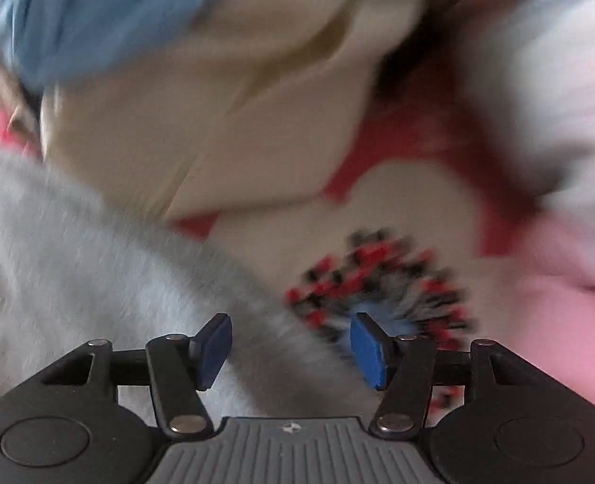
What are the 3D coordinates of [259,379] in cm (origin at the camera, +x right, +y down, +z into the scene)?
(-1.8, 6.6, 16.1)

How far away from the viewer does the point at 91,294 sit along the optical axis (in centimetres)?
17.3

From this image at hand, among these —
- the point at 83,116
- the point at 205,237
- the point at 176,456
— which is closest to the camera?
the point at 176,456

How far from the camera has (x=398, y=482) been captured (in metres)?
0.043

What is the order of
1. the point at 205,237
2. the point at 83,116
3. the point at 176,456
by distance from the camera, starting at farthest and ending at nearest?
the point at 205,237
the point at 83,116
the point at 176,456

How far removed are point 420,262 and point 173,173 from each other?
139 mm

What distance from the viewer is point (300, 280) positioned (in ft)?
0.603

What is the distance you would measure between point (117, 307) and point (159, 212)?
0.057 m

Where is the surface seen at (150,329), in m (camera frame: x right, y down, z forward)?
(-0.075, 0.045, 0.168)

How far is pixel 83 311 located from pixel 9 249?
8.1 cm

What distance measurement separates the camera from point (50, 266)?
0.584 feet

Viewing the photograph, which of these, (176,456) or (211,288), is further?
(211,288)

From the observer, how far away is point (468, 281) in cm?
18.2

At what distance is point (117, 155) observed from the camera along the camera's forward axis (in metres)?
0.161

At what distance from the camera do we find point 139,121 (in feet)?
0.517

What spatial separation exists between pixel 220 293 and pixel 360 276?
0.073 m

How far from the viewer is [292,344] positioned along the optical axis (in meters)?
0.169

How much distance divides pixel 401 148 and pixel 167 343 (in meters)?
0.186

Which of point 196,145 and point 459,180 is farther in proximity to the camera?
point 459,180

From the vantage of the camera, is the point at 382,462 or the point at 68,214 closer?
the point at 382,462

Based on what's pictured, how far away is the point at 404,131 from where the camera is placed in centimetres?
22.2

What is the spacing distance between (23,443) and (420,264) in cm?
18.7

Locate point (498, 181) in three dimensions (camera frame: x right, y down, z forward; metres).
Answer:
(0.130, -0.038, 0.201)
